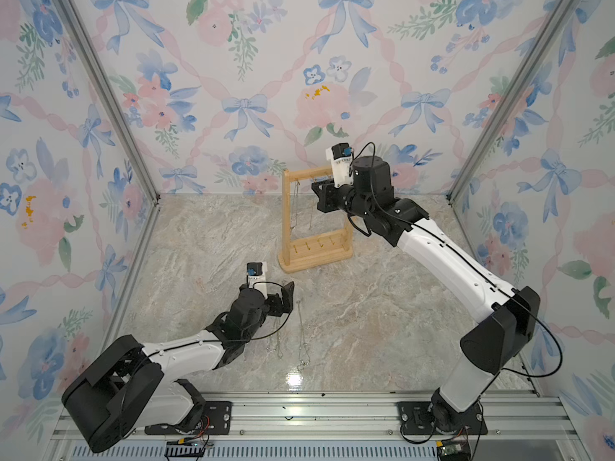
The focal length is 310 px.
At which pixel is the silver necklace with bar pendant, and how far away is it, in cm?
(297, 234), 111.4 cm
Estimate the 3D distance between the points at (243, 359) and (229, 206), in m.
0.574
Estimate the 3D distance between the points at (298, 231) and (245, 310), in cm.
53.1
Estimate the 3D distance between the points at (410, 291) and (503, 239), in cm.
34.4
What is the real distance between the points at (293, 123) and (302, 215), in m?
0.332
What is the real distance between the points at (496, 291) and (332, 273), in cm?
57.7
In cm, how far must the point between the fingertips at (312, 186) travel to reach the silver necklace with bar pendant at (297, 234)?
35.7
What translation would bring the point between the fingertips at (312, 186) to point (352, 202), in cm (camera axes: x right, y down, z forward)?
7.1, 5.2, -13.4
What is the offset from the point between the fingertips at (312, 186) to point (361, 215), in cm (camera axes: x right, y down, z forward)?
8.6, 7.9, -14.0
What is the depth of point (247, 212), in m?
1.183
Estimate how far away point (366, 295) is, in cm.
96.7
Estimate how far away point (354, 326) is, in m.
0.908
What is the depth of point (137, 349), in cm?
47.8
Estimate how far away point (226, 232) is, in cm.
112.6
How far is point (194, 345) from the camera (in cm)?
57.3
